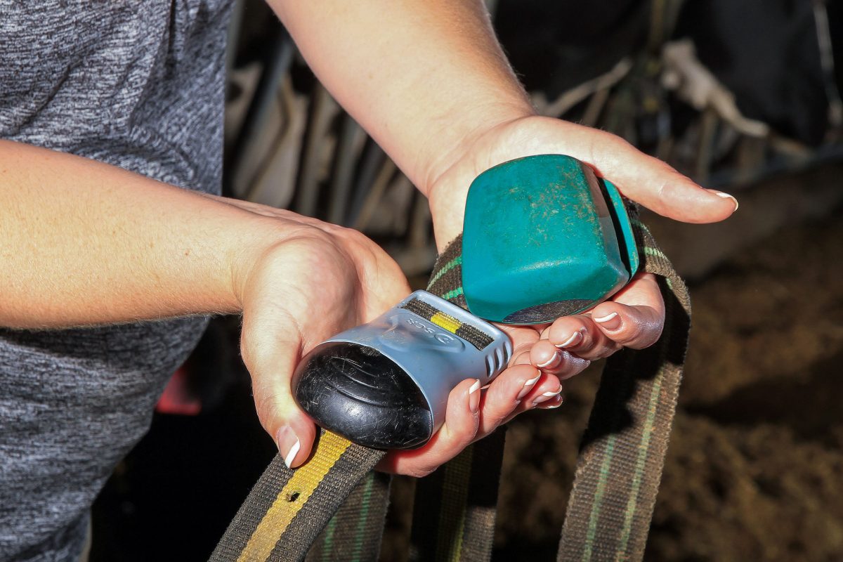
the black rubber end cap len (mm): 59
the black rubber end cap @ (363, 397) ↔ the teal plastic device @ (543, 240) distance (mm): 111
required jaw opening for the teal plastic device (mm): 77
